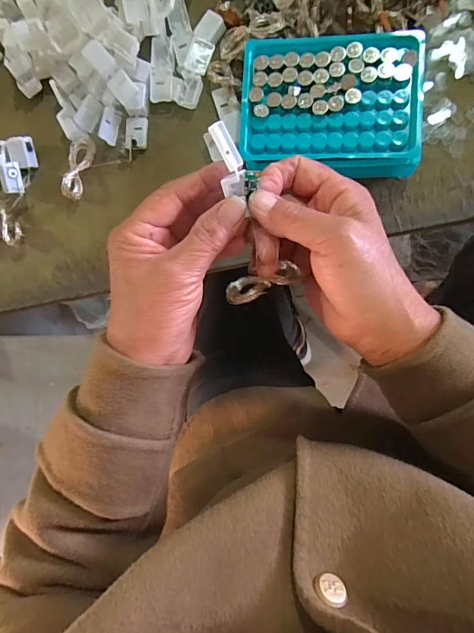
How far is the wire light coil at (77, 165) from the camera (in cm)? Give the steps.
Opposite edges: (86, 136), (70, 200)
Physical size ≈ 5.8 cm
Apparent size = √((86 - 70)² + (200 - 136)²) = 66 px
Focal length ≈ 400 px
Distance from the camera = focal length · physical size / apparent size = 400 · 5.8 / 66 = 35.2 cm
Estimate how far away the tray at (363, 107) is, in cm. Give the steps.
Opposite edges: (240, 103), (423, 102)
Physical size ≈ 14.3 cm
Apparent size = √((423 - 240)² + (103 - 102)²) = 183 px
Distance from the camera = focal length · physical size / apparent size = 400 · 14.3 / 183 = 31.3 cm
